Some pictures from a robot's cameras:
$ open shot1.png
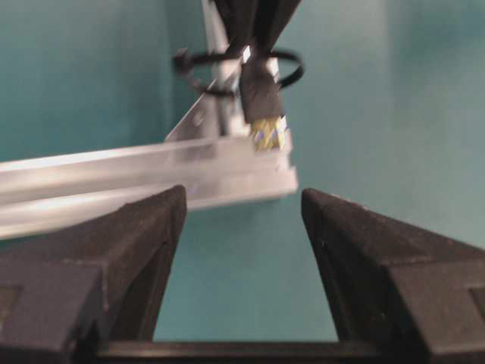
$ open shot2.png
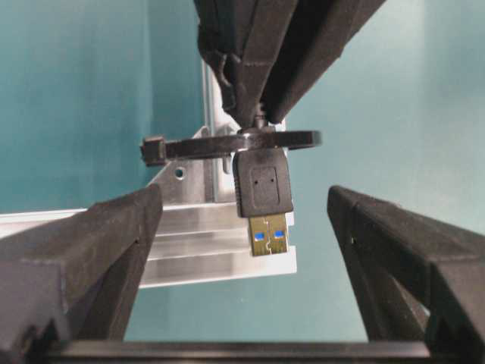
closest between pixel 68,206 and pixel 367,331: Pixel 367,331
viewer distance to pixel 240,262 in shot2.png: 0.187 m
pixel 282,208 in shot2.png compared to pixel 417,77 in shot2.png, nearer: Pixel 282,208 in shot2.png
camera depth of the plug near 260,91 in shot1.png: 0.195 m
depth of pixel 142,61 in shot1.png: 0.260 m
